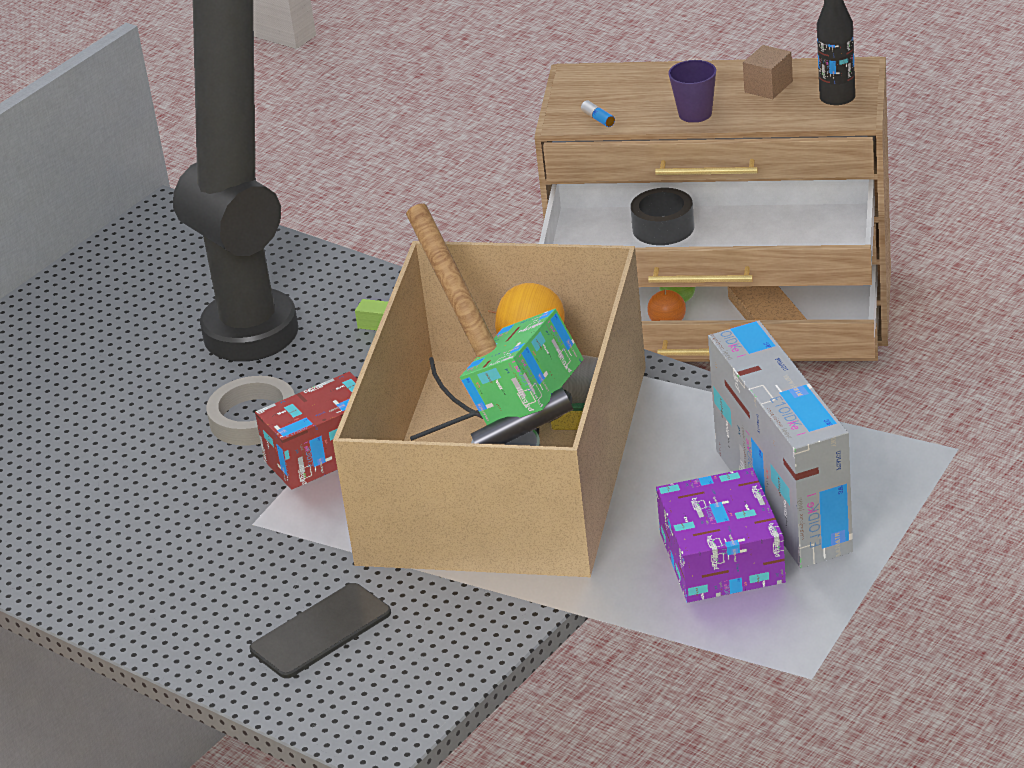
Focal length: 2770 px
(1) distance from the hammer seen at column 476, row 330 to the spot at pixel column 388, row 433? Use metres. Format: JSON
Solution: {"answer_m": 0.19}
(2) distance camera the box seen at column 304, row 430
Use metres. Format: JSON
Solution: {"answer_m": 3.08}
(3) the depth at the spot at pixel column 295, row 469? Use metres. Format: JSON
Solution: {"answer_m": 3.10}
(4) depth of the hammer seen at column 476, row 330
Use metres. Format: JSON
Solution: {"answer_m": 2.98}
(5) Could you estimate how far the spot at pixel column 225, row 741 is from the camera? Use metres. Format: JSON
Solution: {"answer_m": 4.15}
